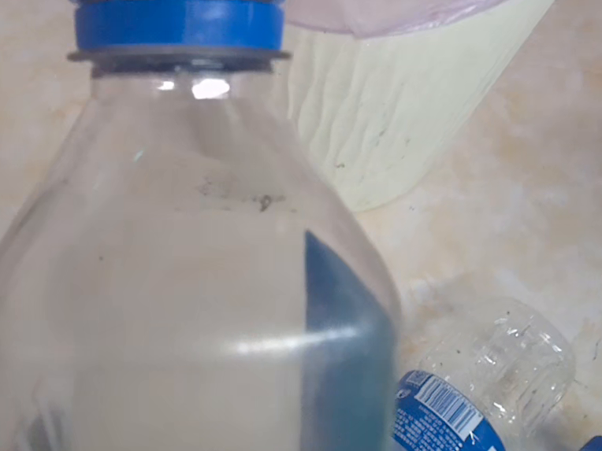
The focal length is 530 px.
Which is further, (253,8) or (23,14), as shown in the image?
(23,14)

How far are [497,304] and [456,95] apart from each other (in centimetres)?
16.5

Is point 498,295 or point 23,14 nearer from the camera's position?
point 498,295

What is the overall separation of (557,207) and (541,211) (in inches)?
0.52

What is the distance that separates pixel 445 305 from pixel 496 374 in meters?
0.05

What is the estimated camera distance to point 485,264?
0.44 metres

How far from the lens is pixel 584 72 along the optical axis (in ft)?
1.80

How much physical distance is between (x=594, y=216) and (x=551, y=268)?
0.06 m

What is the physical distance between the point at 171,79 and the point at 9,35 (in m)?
0.51

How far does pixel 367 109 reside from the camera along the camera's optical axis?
0.32 metres

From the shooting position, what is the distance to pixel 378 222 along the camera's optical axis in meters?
0.44

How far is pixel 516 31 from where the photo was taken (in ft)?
0.97

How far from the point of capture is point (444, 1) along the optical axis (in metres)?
0.24

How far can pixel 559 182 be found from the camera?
0.48 metres

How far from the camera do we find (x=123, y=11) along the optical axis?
0.07 m

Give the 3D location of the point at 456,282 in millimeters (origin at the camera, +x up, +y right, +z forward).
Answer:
(-35, 106, 431)

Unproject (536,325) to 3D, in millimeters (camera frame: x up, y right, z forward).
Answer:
(-60, 155, 427)

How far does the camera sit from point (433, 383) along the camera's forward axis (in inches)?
13.24

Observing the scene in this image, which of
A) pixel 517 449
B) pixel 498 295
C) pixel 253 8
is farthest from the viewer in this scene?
pixel 498 295

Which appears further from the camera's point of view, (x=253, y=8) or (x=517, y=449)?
(x=517, y=449)

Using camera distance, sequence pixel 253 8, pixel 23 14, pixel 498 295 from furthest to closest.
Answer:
1. pixel 23 14
2. pixel 498 295
3. pixel 253 8

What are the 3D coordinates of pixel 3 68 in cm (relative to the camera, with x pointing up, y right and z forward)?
(14.0, -28.5, 44.9)
